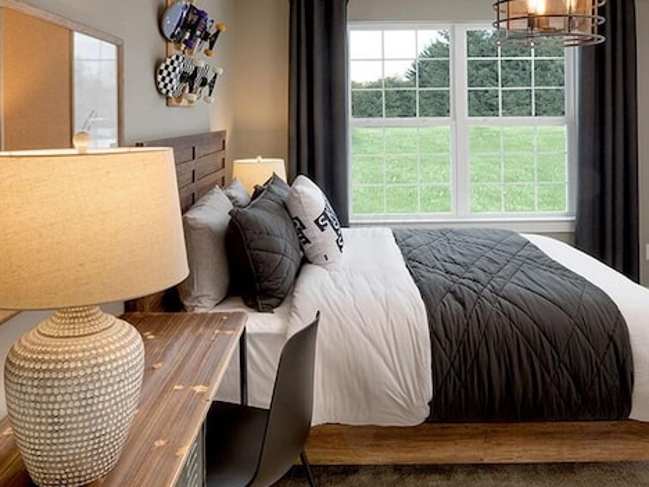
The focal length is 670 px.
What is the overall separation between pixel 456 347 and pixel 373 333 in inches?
11.5

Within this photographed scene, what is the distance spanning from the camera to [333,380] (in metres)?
2.35

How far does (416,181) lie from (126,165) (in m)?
4.29

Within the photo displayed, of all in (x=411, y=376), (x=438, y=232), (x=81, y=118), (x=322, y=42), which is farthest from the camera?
(x=322, y=42)

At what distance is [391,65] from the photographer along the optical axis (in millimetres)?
5132

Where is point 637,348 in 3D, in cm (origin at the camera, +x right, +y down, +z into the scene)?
(109, 37, 234)

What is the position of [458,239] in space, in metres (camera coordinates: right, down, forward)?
(0.74, -0.02, 3.68)

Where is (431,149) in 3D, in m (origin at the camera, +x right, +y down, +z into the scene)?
(0.84, -0.74, 5.20)

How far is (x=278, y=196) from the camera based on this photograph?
3.06 m

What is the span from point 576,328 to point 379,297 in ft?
2.31

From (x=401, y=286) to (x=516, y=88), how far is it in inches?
122

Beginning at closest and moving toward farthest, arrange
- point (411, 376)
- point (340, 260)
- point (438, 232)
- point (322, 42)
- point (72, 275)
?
point (72, 275), point (411, 376), point (340, 260), point (438, 232), point (322, 42)

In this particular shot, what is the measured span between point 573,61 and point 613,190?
1024 mm

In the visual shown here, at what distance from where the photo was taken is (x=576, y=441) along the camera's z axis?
7.85 ft

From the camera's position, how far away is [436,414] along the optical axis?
2.35m

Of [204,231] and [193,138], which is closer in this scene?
[204,231]

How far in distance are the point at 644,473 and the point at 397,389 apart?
1.08 meters

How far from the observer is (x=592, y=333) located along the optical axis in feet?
7.72

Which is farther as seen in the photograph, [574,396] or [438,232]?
[438,232]

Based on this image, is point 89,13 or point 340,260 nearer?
point 89,13

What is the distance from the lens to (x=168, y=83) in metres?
2.93

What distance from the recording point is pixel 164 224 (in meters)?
1.17

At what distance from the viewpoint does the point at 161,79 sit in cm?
286
